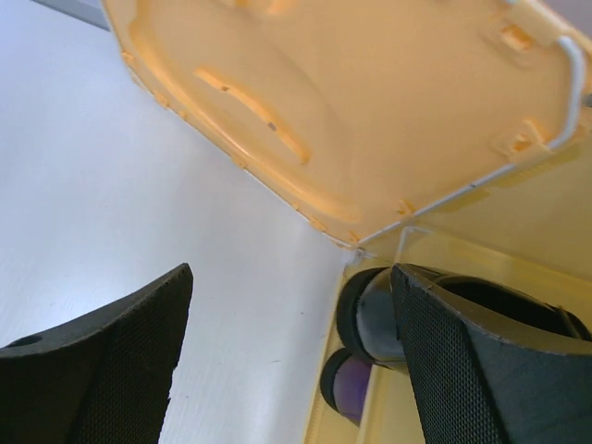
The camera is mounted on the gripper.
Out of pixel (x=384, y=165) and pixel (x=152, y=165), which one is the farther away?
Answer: pixel (x=152, y=165)
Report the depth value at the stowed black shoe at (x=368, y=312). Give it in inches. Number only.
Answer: 9.2
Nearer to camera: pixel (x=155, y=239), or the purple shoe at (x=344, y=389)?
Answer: purple shoe at (x=344, y=389)
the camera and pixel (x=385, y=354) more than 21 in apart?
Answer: No.
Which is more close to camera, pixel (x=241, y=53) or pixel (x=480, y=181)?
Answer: pixel (x=480, y=181)
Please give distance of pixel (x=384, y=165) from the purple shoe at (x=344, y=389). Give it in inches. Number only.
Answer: 9.1
